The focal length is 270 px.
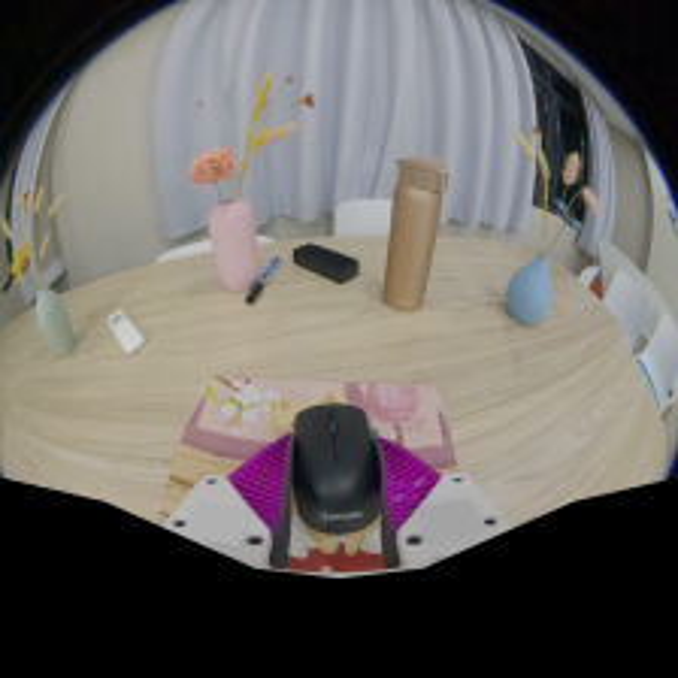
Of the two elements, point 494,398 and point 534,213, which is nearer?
point 494,398

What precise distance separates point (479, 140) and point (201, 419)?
126.1 cm

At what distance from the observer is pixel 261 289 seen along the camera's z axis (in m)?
0.399

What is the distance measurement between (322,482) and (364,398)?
0.151 meters

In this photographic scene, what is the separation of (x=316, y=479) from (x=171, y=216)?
3.240 ft

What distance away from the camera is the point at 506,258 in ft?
1.969

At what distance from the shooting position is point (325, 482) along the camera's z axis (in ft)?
0.372

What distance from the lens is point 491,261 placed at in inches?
22.27

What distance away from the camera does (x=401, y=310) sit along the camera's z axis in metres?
0.377

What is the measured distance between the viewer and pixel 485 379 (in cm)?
28.5

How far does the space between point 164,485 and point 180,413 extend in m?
0.084

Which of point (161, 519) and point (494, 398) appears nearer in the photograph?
point (161, 519)

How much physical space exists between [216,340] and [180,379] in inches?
2.92

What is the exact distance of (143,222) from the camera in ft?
2.468

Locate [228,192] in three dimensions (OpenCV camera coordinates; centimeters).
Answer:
(-38.8, -51.1, 76.6)

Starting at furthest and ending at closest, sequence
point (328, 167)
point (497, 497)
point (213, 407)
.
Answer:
point (328, 167) > point (213, 407) > point (497, 497)

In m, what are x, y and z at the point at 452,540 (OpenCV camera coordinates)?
(0.035, 0.063, 0.057)

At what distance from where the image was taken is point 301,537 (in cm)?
15.7

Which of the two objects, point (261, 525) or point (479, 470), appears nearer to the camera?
point (261, 525)

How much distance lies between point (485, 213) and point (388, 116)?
684 millimetres

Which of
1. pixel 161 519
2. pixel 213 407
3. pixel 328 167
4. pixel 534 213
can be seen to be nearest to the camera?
pixel 161 519

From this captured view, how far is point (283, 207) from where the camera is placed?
0.867 m

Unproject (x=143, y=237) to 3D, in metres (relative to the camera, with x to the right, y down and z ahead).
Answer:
(-0.795, -0.408, 0.792)
